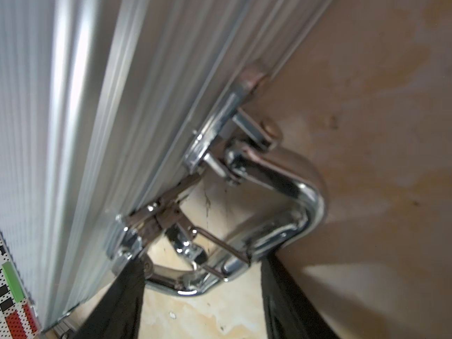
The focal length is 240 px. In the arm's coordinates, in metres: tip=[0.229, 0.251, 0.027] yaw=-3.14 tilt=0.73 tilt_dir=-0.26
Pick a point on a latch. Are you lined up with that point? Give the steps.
Latch: pixel (266, 234)
Spot straight below the gripper: (203, 265)
Error right in the picture ≈ 0.022 m
Error up in the picture ≈ 0.020 m
Picture right, in the arm's axes = (cos(yaw), sin(yaw)) = (cos(-3.14), sin(-3.14)) = (-1.000, -0.002)
Picture up, in the arm's axes = (-sin(yaw), cos(yaw)) = (0.002, -1.000)
Move = error right × picture right + error up × picture up = 0.022 × (-1.000, -0.002) + 0.020 × (0.002, -1.000) = (-0.022, -0.020) m
Target = tip + move = (0.229, 0.251) + (-0.022, -0.020) = (0.207, 0.231) m
Length of the move = √((-0.022)² + (-0.020)²) = 0.030 m
Lined up (within 0.02 m)? 0.030 ≥ 0.02, so no
